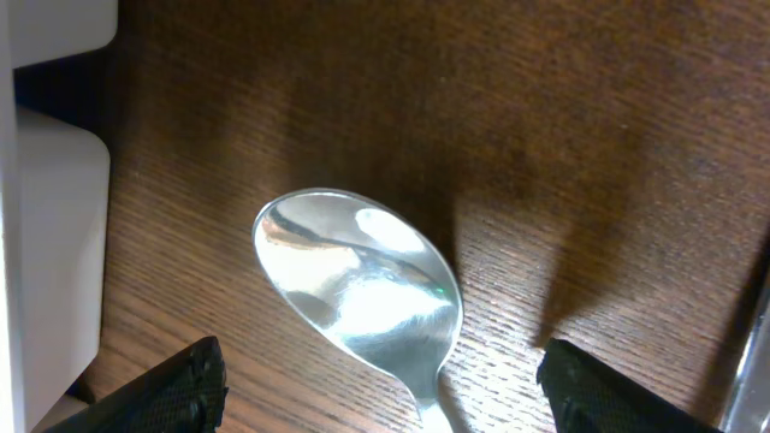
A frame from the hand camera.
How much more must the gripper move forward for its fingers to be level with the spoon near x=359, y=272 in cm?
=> 1.4
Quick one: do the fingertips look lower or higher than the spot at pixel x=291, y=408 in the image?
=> higher
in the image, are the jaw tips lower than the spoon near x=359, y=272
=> yes
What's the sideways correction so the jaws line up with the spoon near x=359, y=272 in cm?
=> left by 0.6
